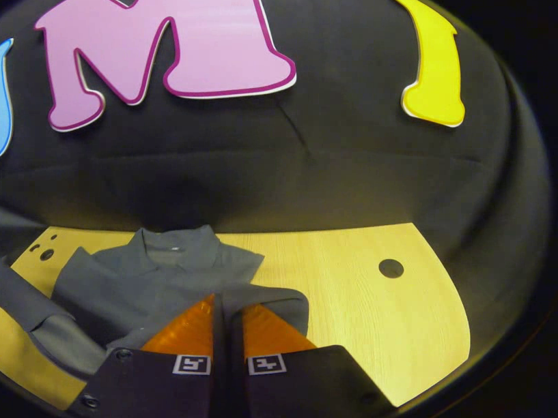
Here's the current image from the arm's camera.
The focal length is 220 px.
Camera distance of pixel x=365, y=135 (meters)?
Depth: 0.287m.
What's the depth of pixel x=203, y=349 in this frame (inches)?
I'd estimate 2.9in.
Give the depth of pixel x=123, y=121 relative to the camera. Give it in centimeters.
It's about 21.5cm away.
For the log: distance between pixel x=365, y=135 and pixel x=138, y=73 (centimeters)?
Somewhere around 31.4cm.
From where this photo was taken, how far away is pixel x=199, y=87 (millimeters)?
Its depth is about 204mm.
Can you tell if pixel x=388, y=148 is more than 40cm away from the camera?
No.
